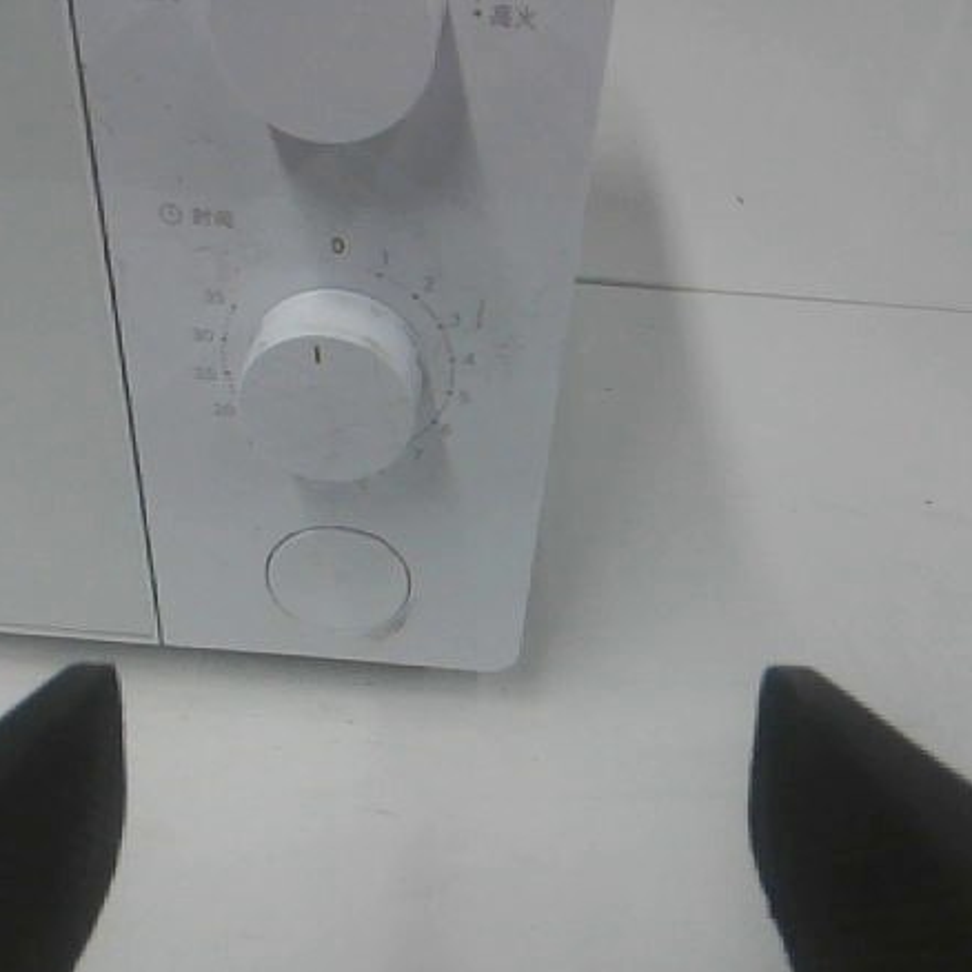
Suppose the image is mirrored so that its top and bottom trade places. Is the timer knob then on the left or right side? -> left
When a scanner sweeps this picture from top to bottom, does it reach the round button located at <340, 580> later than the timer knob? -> yes
